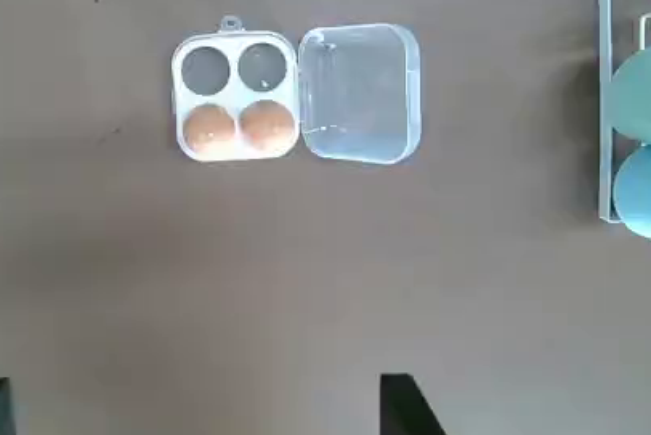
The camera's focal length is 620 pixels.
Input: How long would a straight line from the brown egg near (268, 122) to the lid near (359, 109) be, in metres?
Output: About 0.074 metres apart.
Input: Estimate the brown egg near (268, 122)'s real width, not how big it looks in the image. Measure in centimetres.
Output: About 4.8 centimetres across.
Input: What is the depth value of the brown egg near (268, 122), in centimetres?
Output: It's roughly 49.9 centimetres from the lens.
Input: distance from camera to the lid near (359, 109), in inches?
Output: 19.6 inches from the camera.
